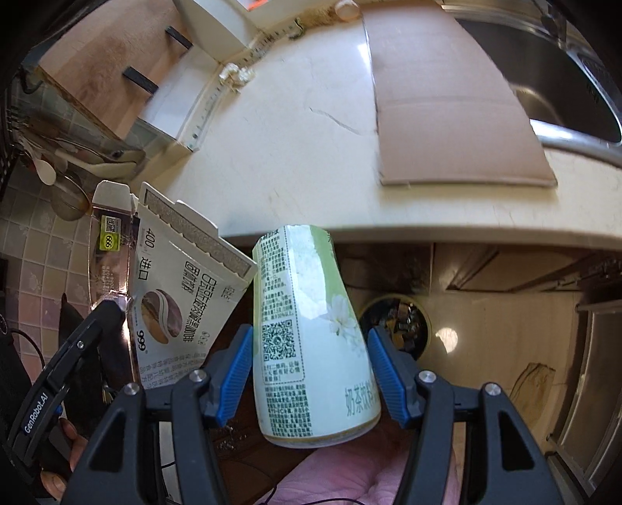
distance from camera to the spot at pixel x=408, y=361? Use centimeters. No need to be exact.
It's 9 centimeters away.
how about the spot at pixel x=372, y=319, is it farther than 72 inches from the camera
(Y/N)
N
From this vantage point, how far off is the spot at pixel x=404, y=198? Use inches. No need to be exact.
The depth is 8 inches.
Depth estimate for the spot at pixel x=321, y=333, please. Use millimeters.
100 millimeters or so.
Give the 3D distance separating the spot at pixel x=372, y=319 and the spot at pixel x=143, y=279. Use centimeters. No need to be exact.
75 centimeters or so.
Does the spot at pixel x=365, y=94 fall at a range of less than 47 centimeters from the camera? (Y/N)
Y
